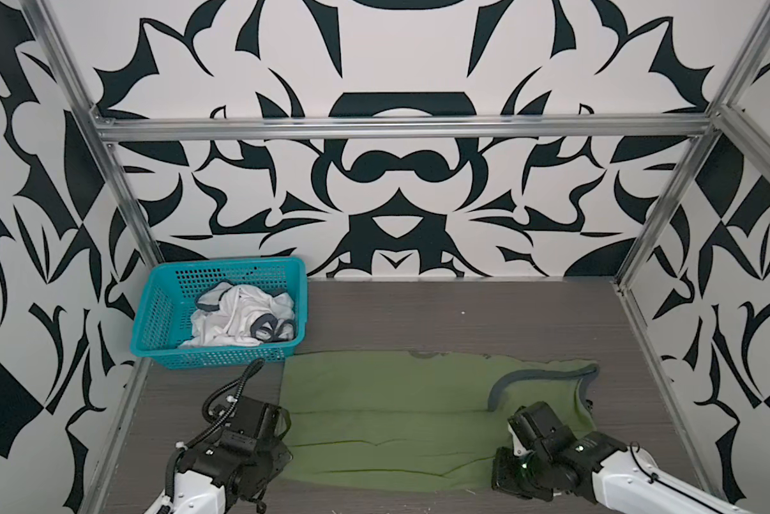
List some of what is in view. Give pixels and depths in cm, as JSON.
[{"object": "white grey tank top", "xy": [225, 314], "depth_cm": 103.5}, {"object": "green tank top", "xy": [376, 420], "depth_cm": 96.2}, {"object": "teal plastic basket", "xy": [205, 314], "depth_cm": 107.7}]
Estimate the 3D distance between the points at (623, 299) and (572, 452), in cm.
78.0
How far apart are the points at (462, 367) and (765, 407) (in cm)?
53.0
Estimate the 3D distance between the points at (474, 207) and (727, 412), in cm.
65.5
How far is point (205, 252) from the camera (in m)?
1.21
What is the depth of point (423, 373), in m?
1.04
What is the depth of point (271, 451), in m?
0.77
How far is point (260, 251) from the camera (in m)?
1.21
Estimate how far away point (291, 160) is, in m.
1.02
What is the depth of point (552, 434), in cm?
67.8
